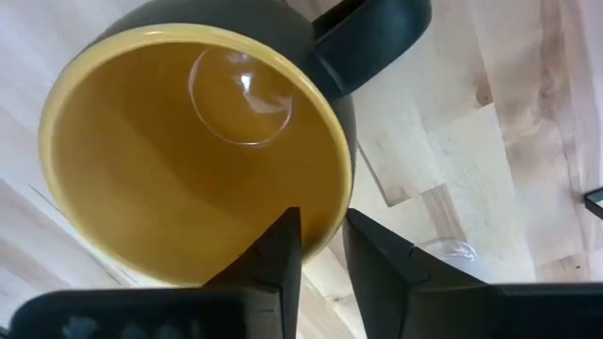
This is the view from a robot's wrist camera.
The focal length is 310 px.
<question>camera to the mug @ (x=203, y=202) distance pls
Answer in inches. Use a full sentence.</question>
<answer>In this image, the depth of the mug @ (x=203, y=202) is roughly 5.8 in.</answer>
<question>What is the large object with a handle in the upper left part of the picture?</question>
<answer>Mug</answer>
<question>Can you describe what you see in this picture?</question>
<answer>Your black gripper fingers are at the rim of a dark mug with a tan inside, on a light wooden surface.</answer>
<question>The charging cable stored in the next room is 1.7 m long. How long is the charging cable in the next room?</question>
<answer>1.7 m</answer>
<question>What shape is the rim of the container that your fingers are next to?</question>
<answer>Round</answer>
